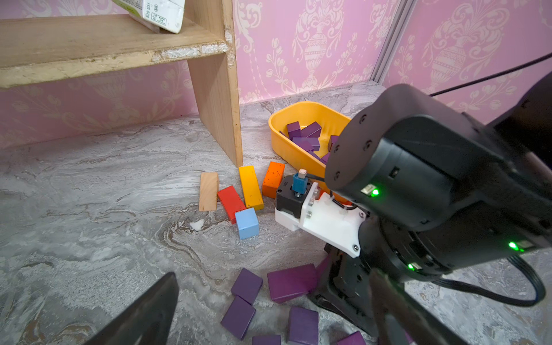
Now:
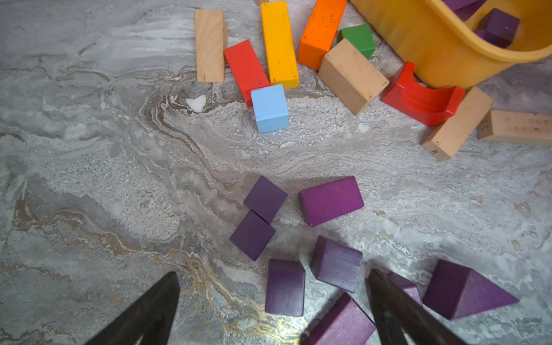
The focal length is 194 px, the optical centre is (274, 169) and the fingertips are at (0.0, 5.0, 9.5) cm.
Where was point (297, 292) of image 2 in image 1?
out of view
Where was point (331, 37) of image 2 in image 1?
[279, 181]
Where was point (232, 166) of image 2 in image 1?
[221, 265]
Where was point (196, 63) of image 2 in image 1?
[199, 200]
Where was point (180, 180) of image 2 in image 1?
[181, 281]
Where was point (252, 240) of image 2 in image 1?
[238, 320]
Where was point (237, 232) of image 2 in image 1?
[226, 316]
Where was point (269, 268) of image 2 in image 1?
[252, 343]
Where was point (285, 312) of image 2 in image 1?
out of view
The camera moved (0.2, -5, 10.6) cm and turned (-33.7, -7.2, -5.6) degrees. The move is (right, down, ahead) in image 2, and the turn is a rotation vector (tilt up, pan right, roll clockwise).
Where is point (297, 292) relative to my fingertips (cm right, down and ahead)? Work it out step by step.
Match in image 1: out of view, so can't triangulate
Depth by eye ~ 14.8 cm
Right of the camera ~ 1.8 cm
Down from the camera ~ 8.8 cm
From the fingertips = (right, down, depth) - fingertips = (1.8, 8.8, 14.8) - (0.0, 5.0, 9.5) = (1.8, 3.8, 5.3) cm
Between the fingers? no
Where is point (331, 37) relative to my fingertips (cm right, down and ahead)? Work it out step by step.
Match in image 1: (279, 181)
Lens distortion: small, but non-square pixels can throw off triangulation
Depth by eye ~ 18.7 cm
Right of the camera ~ 5.6 cm
Down from the camera ~ -11.9 cm
From the fingertips = (right, down, depth) - fingertips = (5.6, -11.9, 18.7) - (0.0, 5.0, 9.5) = (5.6, -16.9, 9.2) cm
Between the fingers? no
